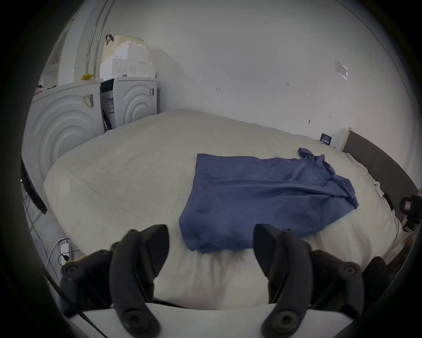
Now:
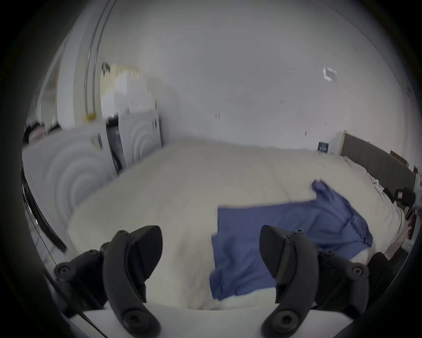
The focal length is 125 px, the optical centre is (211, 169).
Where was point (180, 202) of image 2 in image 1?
[155, 156]
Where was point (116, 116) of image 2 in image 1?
[112, 78]
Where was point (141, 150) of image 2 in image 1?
[134, 115]
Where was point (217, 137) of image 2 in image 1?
[215, 111]
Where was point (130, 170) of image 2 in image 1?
[118, 128]
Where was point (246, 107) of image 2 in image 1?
[249, 84]
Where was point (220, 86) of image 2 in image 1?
[224, 60]
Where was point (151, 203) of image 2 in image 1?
[126, 155]
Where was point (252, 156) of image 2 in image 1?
[248, 130]
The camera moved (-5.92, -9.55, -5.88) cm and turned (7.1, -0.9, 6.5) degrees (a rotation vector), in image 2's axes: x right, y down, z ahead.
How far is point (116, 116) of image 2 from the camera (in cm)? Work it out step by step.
In image 1: (112, 78)
Lens distortion: too large to triangulate
Depth by eye ≈ 63.0 cm
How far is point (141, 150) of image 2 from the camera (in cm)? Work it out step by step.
In image 1: (134, 115)
Lens distortion: too large to triangulate
Depth by eye ≈ 92.5 cm
